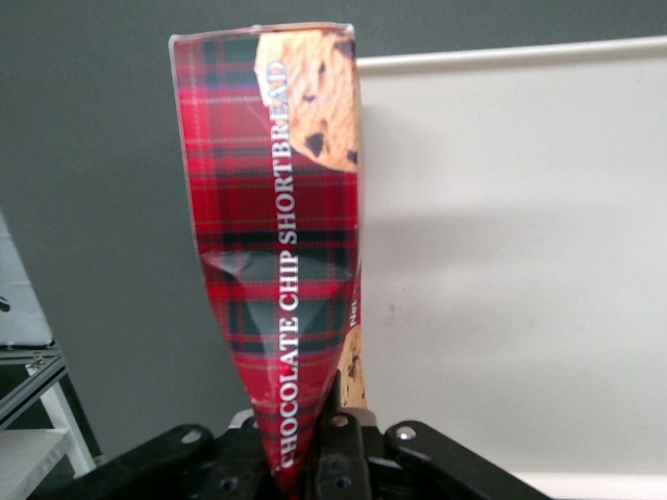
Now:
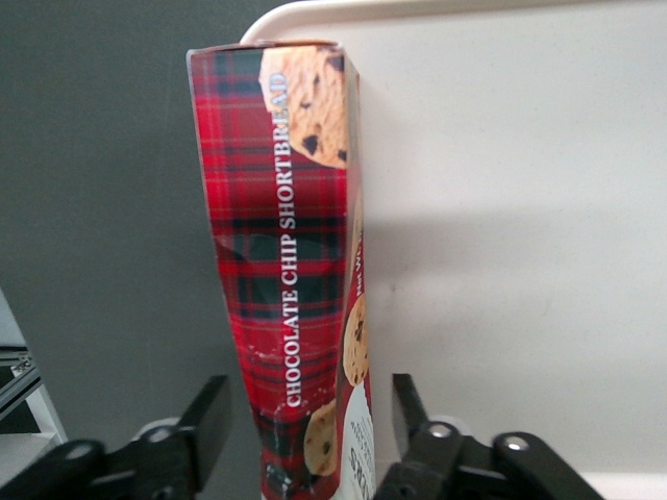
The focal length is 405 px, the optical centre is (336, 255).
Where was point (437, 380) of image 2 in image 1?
[435, 382]
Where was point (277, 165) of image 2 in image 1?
moved
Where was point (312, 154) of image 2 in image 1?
moved
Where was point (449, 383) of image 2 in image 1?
[447, 386]
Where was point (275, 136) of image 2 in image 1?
moved
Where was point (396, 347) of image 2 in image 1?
[397, 350]
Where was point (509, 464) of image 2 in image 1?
on the gripper
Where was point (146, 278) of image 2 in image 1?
[166, 283]
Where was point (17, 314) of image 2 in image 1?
[47, 314]
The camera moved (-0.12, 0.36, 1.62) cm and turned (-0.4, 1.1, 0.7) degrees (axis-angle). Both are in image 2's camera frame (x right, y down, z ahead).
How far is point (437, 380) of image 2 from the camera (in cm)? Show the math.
In image 1: (435, 382)
Lens distortion: small
Corrected for the turn = (435, 382) rotated by (0.4, -1.1, -0.7) degrees = (428, 377)
Shift in x = 428 - 437 = -9 px, too small to triangulate
Depth by eye ≈ 22.4 cm
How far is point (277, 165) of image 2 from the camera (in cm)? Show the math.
In image 1: it moved, so can't triangulate
Depth by eye ≈ 9.6 cm
